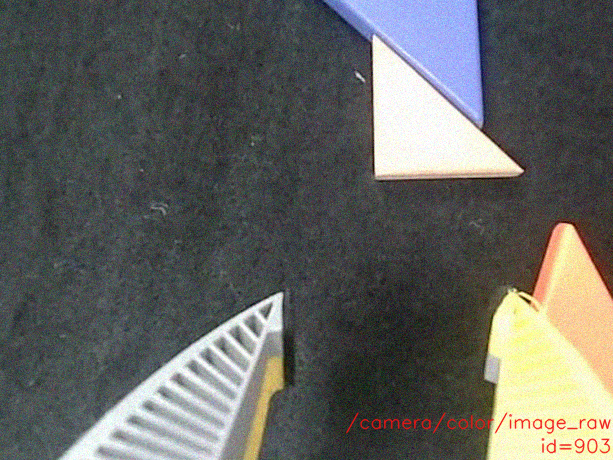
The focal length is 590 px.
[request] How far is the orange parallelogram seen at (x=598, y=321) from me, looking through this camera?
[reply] ~131mm
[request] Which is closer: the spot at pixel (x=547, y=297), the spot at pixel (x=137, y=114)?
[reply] The spot at pixel (x=547, y=297)
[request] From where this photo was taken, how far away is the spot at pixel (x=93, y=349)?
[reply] ~150mm
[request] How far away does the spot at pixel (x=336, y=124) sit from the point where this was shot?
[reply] ~148mm
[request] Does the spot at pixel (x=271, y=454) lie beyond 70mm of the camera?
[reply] Yes
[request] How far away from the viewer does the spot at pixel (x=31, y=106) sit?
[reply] ~157mm
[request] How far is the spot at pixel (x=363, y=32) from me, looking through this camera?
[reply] ~145mm
